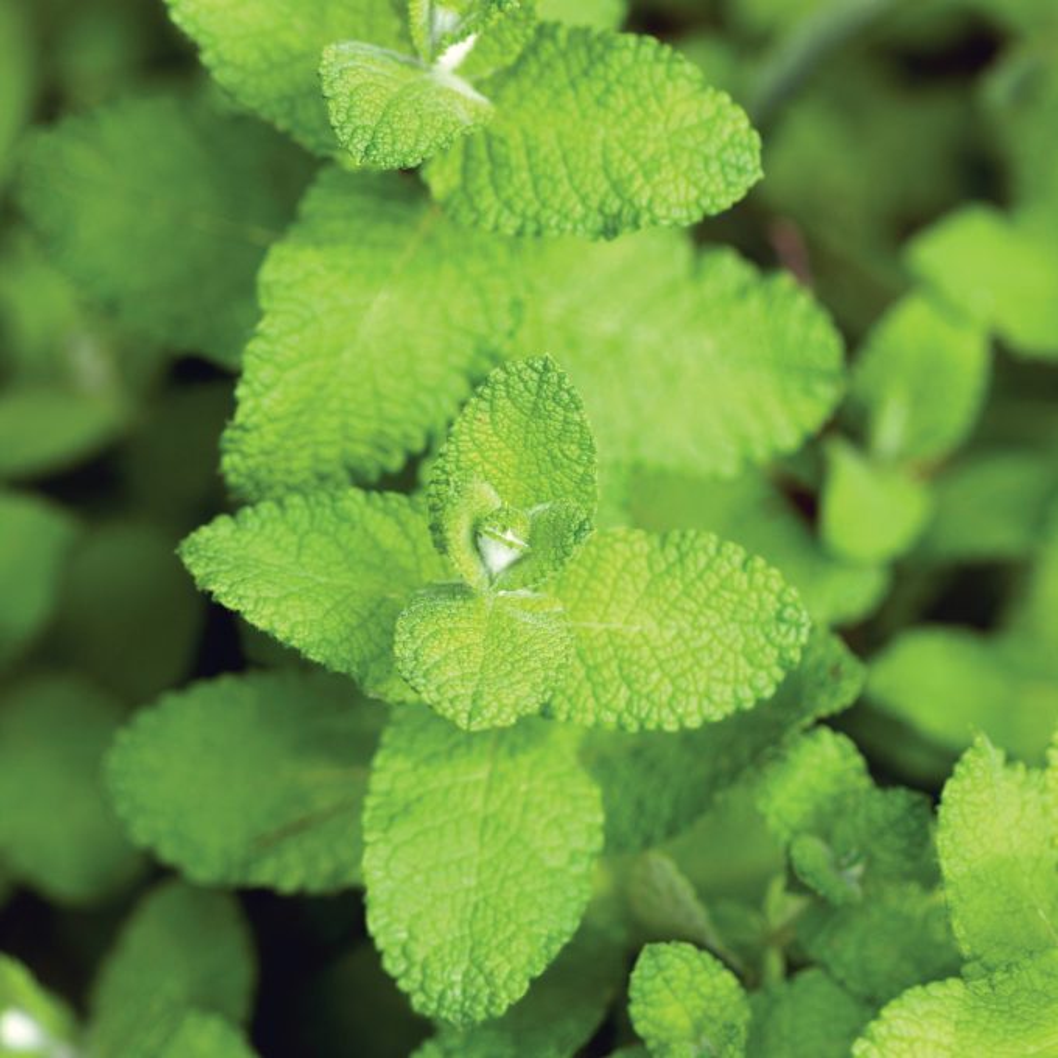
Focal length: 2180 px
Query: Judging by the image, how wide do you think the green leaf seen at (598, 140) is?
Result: Looks like 2.5 cm.
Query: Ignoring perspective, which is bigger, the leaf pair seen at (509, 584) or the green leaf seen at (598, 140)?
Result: That's the leaf pair.
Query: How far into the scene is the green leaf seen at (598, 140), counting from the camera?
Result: The camera is 26.3 cm from the green leaf seen at (598, 140).
